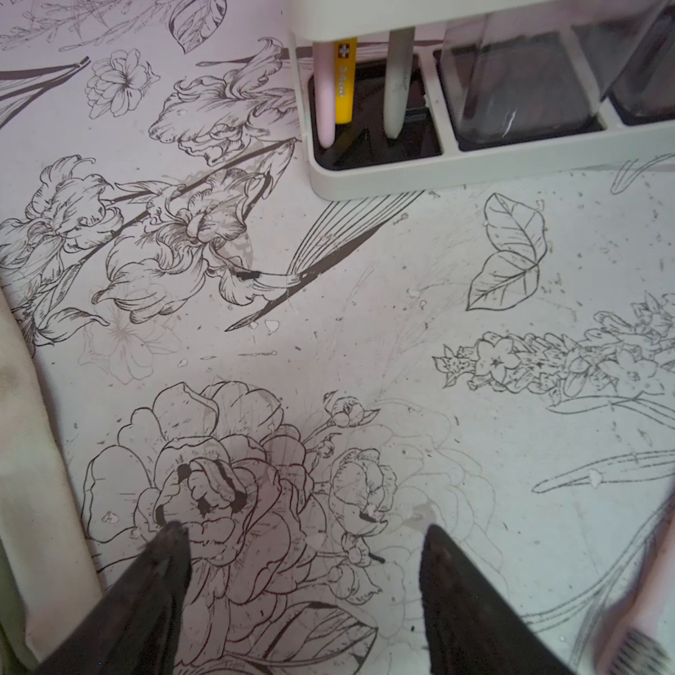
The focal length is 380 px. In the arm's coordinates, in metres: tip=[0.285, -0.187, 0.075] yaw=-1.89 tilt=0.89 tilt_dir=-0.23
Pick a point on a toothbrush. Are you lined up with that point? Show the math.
Toothbrush: at (635, 655)
Where the gripper would land if lowered vertically: (322, 531)
Error right in the picture: about 0.103 m
Error up in the picture: about -0.032 m
Picture right, in the arm's axes = (cos(yaw), sin(yaw)) = (cos(-1.89), sin(-1.89)) = (-0.314, -0.949)
Picture up, in the arm's axes = (-sin(yaw), cos(yaw)) = (0.949, -0.314)
Move = error right * picture right + error up * picture up = 0.103 * (-0.314, -0.949) + (-0.032) * (0.949, -0.314) = (-0.063, -0.088) m
Target = tip + move = (0.285, -0.187) + (-0.063, -0.088) = (0.222, -0.275) m
Distance to move = sqrt((-0.063)^2 + (-0.088)^2) = 0.108 m
Lined up (within 0.02 m)? 0.108 >= 0.02, so no
